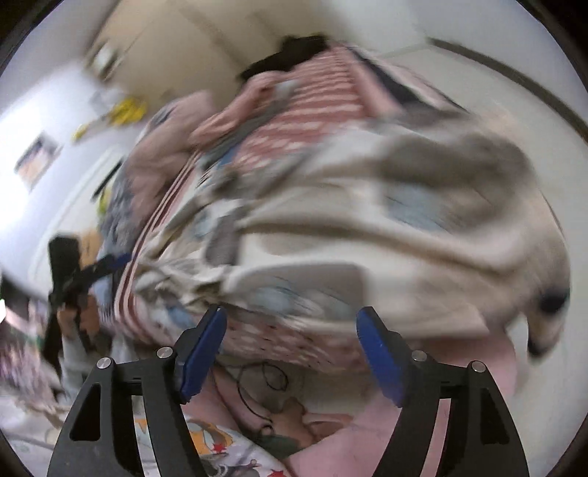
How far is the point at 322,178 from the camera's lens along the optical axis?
17.6 centimetres

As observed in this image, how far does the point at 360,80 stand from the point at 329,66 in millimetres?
277

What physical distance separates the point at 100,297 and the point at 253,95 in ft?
2.65

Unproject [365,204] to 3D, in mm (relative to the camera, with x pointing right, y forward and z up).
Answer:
(51, 143, 30)

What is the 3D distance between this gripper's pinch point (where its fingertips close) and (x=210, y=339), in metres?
0.05

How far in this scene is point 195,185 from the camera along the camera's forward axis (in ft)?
1.72

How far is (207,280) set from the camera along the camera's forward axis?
0.21 meters

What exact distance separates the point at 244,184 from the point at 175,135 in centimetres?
95.9

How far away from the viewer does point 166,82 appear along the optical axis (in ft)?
5.37

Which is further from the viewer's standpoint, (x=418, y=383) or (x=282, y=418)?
(x=282, y=418)

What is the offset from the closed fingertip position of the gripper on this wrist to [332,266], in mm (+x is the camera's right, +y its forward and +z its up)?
(26, 9, 26)

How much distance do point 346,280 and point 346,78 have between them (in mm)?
387

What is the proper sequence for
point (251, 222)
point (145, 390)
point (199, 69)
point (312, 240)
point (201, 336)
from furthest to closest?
point (199, 69) → point (251, 222) → point (312, 240) → point (201, 336) → point (145, 390)

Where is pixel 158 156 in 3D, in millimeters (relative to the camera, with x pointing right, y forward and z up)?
(-598, 854, 431)

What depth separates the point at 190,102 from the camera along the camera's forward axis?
94.8cm

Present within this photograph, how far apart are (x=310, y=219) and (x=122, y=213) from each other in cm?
92.7

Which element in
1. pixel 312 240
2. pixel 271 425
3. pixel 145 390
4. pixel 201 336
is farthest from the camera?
pixel 271 425

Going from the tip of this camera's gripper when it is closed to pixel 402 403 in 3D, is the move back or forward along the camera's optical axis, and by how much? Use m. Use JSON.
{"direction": "back", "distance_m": 0.076}

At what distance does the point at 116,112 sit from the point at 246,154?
8.228 ft

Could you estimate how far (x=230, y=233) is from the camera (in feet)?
0.74

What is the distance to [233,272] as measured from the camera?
0.620 ft

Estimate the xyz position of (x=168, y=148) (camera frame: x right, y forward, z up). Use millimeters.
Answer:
(-572, 887, 485)

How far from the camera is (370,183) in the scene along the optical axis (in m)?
0.15

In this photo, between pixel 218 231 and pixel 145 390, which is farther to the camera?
pixel 218 231

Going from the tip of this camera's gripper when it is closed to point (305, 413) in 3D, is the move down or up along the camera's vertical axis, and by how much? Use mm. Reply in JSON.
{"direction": "down", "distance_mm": 413}

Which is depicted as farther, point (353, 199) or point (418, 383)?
point (353, 199)

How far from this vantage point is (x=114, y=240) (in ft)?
2.33
